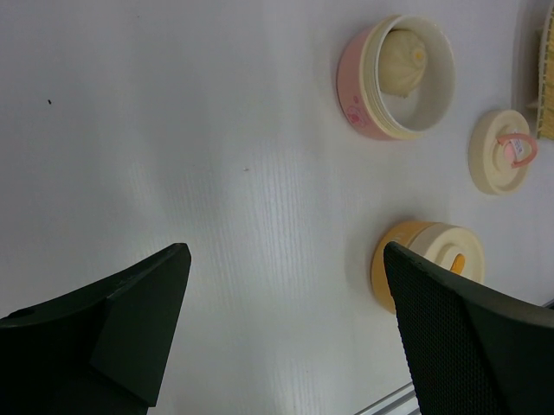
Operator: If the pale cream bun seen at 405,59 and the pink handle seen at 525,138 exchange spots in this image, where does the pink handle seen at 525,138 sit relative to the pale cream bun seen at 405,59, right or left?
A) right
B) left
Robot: B)
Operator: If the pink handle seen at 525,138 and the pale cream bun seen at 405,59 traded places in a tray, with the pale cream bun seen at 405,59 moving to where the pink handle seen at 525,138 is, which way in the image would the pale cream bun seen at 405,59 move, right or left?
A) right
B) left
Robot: A)
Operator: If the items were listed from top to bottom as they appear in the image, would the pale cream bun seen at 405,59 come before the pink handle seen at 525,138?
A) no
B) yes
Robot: B)
